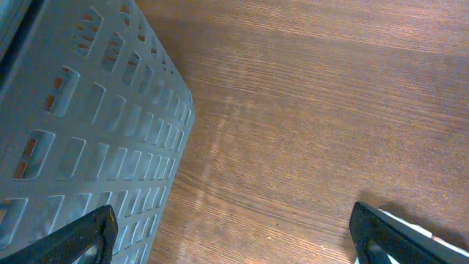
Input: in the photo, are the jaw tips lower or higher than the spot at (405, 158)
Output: lower
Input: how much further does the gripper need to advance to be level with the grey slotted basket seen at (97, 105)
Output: 7.8 cm
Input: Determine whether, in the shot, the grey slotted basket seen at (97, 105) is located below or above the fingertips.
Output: above
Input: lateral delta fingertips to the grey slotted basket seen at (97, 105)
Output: left by 9.1 cm
